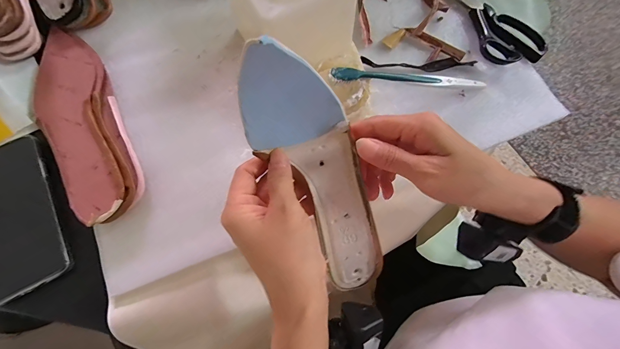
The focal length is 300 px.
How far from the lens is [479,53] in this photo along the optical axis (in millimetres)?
355

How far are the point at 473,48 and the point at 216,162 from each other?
13.06 inches

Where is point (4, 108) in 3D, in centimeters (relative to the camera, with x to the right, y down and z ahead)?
(-35.9, -7.8, 35.2)

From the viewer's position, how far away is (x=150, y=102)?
0.346 m

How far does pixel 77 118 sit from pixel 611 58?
67.53 inches

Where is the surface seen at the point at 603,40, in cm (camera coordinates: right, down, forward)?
(118.1, -54.1, 120.7)

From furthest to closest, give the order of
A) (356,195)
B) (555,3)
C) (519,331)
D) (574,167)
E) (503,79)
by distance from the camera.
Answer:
(555,3)
(574,167)
(503,79)
(356,195)
(519,331)

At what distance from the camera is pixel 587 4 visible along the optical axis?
1252 mm

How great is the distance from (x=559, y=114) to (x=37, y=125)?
1.932 feet

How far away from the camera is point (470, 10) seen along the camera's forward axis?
383 mm

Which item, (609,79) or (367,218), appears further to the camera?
(609,79)

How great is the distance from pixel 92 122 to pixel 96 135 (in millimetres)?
18

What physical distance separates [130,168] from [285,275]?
0.717ft

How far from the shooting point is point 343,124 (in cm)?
23.2

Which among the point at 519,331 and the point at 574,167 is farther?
the point at 574,167

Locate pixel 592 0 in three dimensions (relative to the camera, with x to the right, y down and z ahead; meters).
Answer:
(1.189, -0.732, 1.259)

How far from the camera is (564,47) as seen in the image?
117.8 cm

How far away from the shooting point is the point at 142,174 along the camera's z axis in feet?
1.020

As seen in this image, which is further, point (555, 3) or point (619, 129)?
point (555, 3)

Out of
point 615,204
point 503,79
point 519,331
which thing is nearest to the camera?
point 519,331

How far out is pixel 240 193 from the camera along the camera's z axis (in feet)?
0.723

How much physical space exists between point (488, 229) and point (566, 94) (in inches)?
48.08

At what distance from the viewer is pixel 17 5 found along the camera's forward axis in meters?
0.347
